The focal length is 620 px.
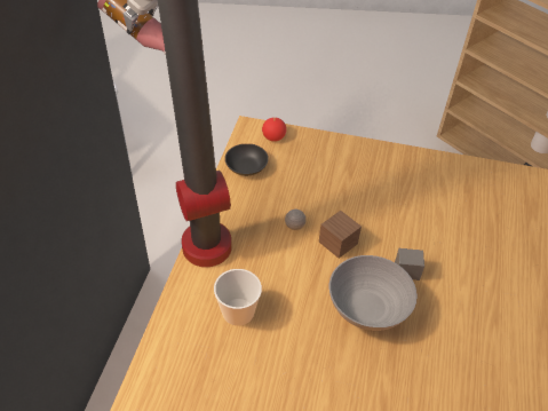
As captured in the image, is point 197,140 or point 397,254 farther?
point 397,254

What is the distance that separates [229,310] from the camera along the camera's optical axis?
1154 mm

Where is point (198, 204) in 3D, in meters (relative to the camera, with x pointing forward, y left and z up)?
(1.168, 0.142, 0.002)

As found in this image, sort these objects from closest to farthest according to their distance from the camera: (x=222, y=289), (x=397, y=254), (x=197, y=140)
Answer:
(x=197, y=140) → (x=222, y=289) → (x=397, y=254)

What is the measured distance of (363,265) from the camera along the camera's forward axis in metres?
1.265

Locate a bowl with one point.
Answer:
(372, 292)

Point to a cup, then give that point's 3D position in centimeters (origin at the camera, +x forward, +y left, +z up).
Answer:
(237, 294), at (123.8, 7.3, -17.7)

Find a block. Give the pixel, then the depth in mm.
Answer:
[340,234], 1294 mm

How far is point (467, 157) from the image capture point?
154.3cm

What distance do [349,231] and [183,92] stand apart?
0.474 m

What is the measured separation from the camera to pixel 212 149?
1.127 meters

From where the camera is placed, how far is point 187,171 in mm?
1140

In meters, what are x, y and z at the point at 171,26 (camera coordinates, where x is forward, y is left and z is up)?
(0.954, 0.159, 0.275)

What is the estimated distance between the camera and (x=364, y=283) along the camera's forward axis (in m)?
1.273

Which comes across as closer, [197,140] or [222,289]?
[197,140]

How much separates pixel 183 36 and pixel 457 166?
0.818 metres

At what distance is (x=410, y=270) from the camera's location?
1.273 m

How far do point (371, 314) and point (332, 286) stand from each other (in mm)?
94

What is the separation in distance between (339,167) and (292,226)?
0.787 feet

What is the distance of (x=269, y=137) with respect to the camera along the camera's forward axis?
1536 millimetres
